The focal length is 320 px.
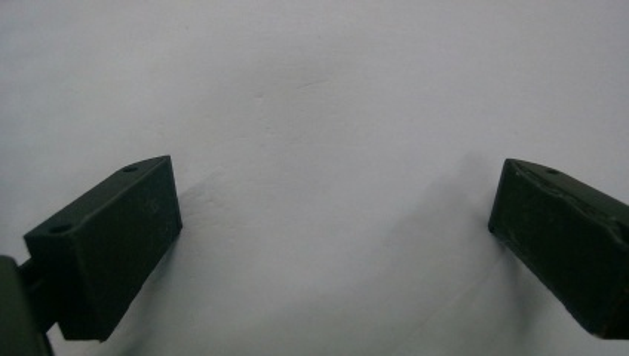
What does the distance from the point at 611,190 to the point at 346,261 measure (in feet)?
0.307

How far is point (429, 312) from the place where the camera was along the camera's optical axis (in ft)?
0.296

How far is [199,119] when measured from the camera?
11.2 centimetres

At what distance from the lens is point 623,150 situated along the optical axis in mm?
114

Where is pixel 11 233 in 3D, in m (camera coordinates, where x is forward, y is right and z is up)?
(0.096, -0.091, -0.017)

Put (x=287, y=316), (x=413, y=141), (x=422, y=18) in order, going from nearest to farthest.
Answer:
(x=287, y=316) → (x=413, y=141) → (x=422, y=18)

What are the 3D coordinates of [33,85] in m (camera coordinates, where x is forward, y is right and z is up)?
(0.116, -0.102, 0.034)

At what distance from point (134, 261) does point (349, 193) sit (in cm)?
6.2

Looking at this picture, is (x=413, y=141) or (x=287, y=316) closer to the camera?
(x=287, y=316)

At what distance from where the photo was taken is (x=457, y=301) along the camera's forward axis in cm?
9.2

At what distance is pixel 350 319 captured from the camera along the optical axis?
3.50 inches

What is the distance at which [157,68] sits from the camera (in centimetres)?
12.0

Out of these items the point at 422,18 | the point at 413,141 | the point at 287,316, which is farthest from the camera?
the point at 422,18

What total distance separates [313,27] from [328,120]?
0.045 m

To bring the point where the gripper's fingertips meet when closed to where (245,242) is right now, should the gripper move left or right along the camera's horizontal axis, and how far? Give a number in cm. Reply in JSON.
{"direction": "left", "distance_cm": 3.1}

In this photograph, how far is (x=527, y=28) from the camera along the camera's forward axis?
0.134 metres

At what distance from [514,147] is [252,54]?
102mm

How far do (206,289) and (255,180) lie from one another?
3.6cm

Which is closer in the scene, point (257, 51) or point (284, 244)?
point (284, 244)

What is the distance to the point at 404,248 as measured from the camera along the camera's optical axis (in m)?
0.097

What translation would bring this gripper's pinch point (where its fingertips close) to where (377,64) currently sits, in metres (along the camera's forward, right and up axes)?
(0.013, 0.015, 0.046)

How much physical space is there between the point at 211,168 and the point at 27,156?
0.061 meters

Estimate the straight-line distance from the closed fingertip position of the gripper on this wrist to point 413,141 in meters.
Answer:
0.028

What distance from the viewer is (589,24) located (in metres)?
0.135

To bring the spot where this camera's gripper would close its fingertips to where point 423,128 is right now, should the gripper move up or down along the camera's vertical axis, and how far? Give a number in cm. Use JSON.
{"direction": "up", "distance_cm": 2.0}

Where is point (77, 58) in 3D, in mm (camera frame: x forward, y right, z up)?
(121, -90, 45)

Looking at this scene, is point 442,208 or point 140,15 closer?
point 442,208
